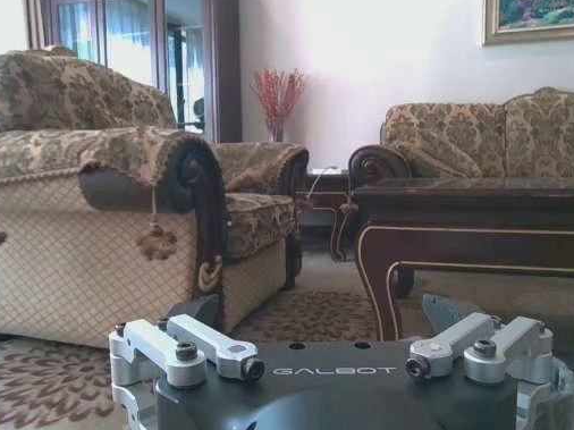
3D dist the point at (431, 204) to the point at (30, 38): 3.54 meters
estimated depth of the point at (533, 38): 2.78 meters
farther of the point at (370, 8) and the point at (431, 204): the point at (370, 8)
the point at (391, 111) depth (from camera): 2.86 meters
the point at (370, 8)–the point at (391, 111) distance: 0.81 meters
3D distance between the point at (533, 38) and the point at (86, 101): 2.69 meters
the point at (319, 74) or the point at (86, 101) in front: the point at (86, 101)
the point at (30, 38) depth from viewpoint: 3.41 meters
